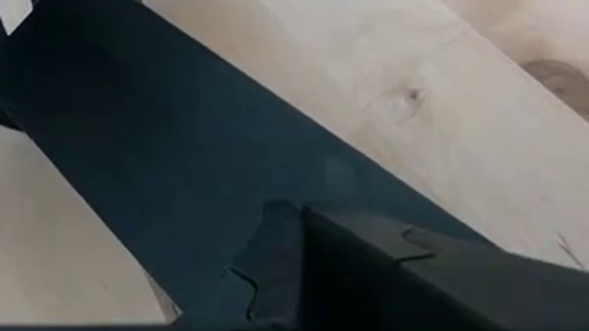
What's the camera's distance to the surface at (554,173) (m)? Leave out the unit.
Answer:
0.152
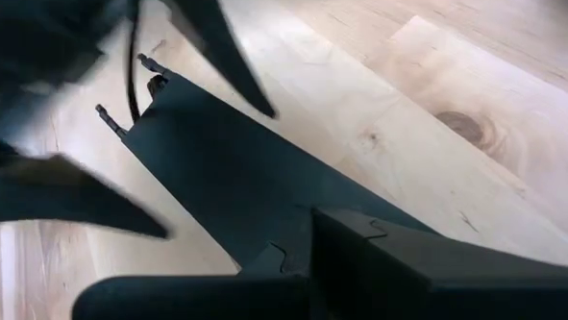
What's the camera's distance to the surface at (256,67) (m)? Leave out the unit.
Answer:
0.223
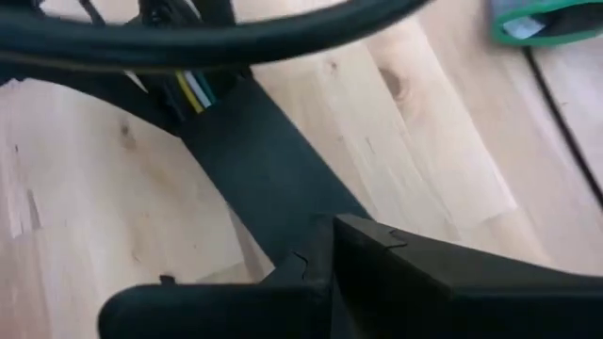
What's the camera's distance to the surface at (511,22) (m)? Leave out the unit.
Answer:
0.204
